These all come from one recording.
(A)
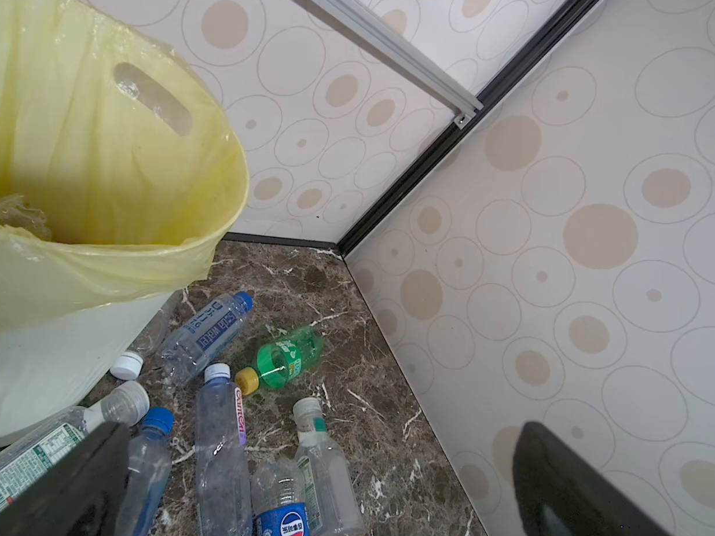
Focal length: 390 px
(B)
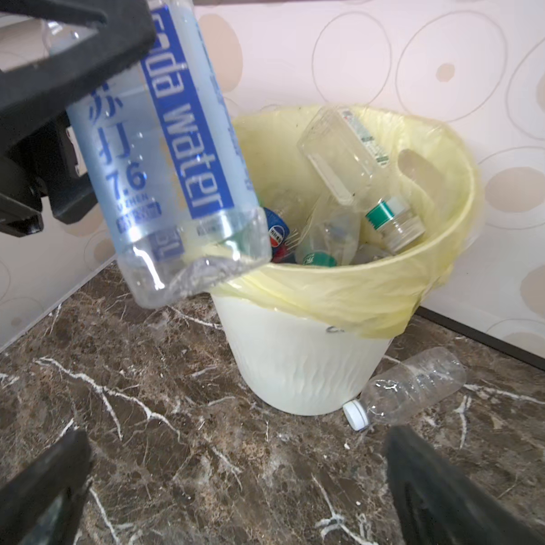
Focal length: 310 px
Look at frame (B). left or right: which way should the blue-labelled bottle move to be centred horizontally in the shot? right
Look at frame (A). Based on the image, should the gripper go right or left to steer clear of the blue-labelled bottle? right
